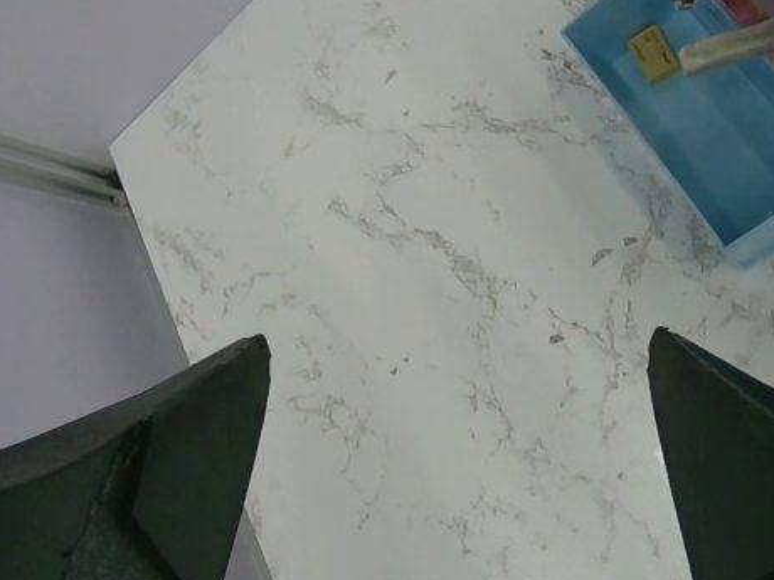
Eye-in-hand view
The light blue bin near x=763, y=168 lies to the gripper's right.
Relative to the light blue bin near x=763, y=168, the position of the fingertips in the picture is lower.
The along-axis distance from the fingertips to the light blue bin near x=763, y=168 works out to 8.5 inches.
